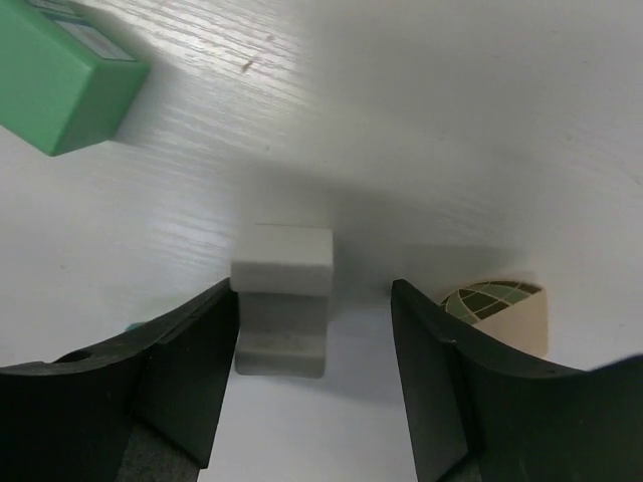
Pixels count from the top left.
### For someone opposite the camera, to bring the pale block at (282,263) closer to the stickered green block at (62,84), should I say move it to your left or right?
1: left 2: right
2

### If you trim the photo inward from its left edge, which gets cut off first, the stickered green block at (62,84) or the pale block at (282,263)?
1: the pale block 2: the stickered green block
2

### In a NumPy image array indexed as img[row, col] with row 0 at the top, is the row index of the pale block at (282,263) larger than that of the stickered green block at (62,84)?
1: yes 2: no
1

